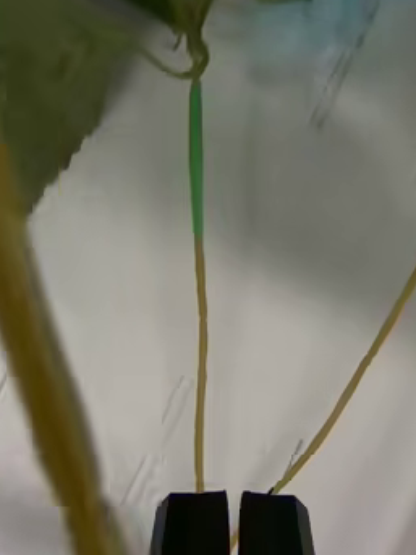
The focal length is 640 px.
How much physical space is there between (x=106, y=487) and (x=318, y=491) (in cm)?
7.8

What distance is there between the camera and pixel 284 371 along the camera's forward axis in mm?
241

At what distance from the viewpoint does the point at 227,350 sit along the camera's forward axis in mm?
237

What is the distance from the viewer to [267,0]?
0.218m

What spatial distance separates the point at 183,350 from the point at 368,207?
87 millimetres

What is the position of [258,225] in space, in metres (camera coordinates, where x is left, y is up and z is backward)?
(-0.019, 0.019, -0.233)

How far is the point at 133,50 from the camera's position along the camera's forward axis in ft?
0.719

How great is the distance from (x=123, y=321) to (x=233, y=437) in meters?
0.059

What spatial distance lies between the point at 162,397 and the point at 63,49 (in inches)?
4.92

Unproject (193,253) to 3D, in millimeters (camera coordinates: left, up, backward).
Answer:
(5, 9, -231)

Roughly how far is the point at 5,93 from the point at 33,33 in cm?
2.0

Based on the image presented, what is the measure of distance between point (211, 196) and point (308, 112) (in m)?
0.048

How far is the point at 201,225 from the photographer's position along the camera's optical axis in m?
0.230

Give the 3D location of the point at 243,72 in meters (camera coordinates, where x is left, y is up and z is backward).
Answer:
(-0.013, 0.075, -0.225)

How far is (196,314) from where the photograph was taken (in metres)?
0.234

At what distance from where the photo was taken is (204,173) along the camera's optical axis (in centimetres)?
22.8

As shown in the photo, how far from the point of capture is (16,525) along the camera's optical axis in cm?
23.3

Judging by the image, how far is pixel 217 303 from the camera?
0.770 ft
